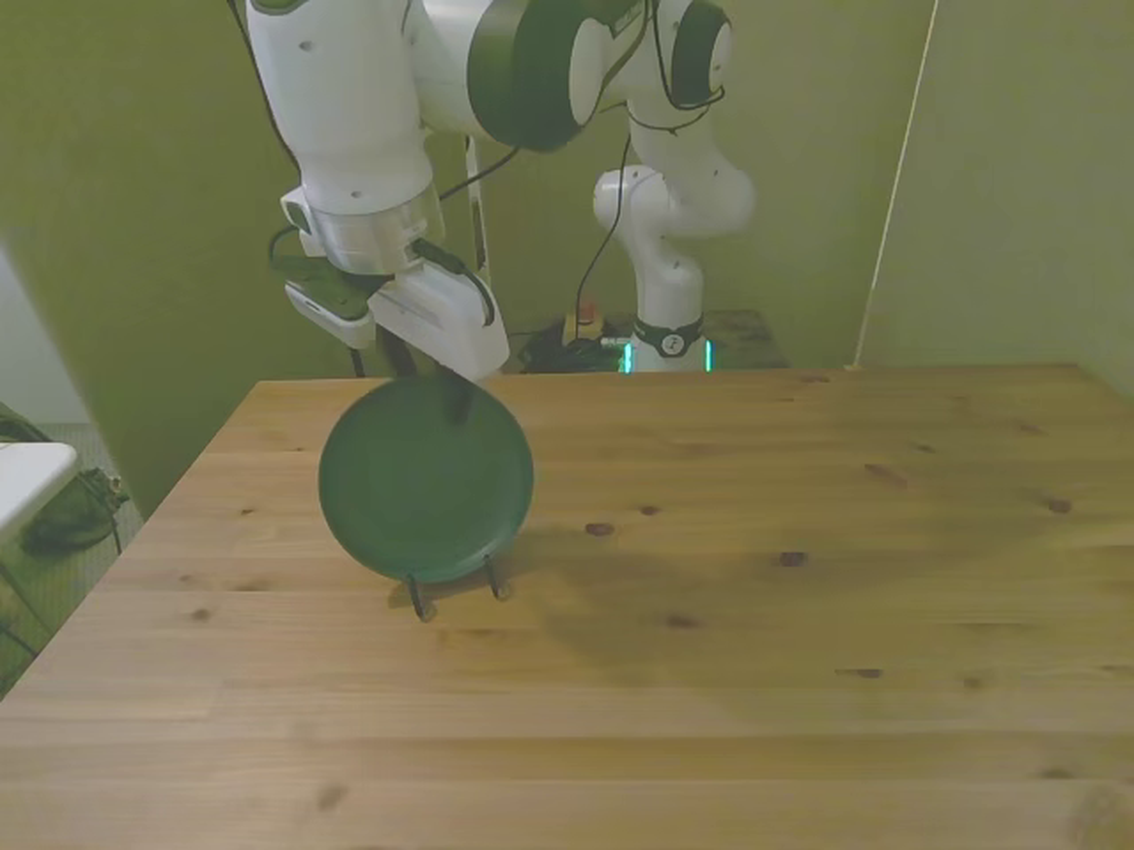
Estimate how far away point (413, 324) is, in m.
0.51
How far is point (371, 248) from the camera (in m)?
0.46
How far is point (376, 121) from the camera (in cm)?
40.1
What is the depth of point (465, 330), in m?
0.47
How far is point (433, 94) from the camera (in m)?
0.44
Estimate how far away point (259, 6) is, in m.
0.36
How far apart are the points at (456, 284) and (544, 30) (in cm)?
16.0
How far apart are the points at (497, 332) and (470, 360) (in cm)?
2.8
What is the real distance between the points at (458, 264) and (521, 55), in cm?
12.8
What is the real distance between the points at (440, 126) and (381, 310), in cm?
14.5
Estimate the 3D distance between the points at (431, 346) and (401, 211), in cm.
10.5
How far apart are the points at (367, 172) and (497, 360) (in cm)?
15.2
